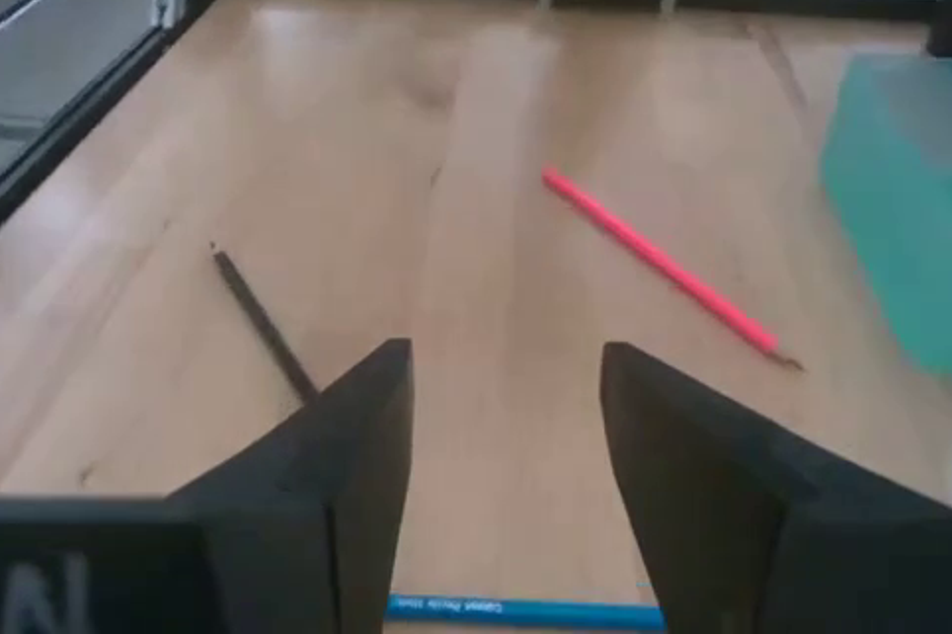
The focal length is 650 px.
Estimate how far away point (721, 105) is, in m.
0.456
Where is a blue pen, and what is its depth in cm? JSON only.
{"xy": [413, 607], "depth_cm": 21.1}
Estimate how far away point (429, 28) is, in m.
0.546
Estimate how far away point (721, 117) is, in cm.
44.5
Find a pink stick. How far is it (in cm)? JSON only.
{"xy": [743, 324], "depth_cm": 30.1}
